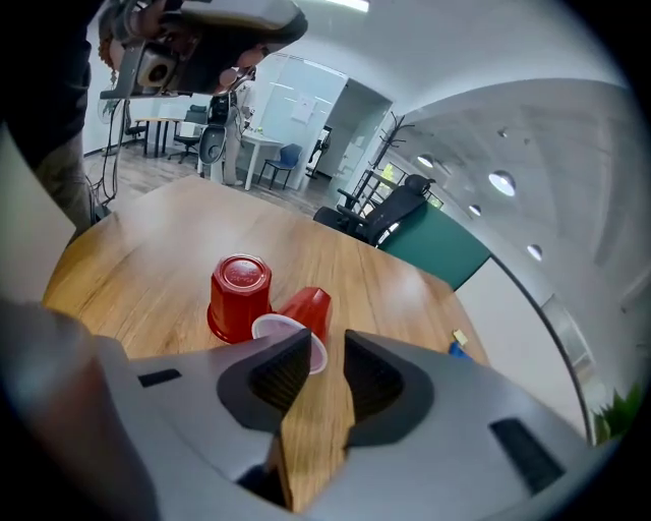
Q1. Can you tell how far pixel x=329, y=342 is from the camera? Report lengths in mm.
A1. 184 mm

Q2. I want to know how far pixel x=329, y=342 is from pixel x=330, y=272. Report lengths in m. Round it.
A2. 0.13 m

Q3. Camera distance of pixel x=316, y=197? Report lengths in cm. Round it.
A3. 306 cm

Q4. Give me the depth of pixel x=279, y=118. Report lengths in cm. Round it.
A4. 202 cm

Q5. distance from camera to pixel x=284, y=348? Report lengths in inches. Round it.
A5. 3 in

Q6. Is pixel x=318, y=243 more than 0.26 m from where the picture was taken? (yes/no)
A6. yes

